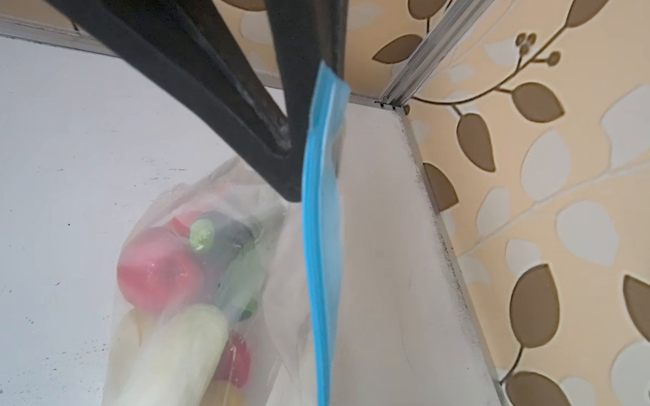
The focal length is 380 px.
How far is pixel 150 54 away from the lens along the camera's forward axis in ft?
0.292

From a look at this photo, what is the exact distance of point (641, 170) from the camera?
17.33 inches

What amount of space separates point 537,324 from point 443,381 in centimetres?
15.7

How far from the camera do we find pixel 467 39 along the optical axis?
65.6 centimetres

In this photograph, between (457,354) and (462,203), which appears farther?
(462,203)

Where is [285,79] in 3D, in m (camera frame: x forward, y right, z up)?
(0.087, -0.009, 0.025)

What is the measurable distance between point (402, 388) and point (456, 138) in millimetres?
399

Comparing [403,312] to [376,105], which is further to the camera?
[376,105]

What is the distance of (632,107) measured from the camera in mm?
453

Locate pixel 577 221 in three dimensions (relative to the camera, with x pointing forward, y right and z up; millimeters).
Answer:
(491, 323, -25)

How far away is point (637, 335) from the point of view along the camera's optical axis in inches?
16.82

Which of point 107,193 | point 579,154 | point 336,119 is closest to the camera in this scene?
point 336,119

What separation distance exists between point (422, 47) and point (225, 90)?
0.669 m

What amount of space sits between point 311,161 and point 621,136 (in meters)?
0.512

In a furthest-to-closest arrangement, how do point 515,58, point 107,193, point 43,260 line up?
point 515,58, point 107,193, point 43,260

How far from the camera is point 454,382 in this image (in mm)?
499

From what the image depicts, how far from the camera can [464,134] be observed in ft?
2.126

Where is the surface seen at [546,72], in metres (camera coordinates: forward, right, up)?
(0.541, 0.301, 0.163)

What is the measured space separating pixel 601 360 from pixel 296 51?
552mm

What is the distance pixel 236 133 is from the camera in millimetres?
100

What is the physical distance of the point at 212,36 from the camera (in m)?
0.105

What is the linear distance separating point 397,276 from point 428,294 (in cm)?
5.7

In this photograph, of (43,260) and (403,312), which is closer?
(43,260)
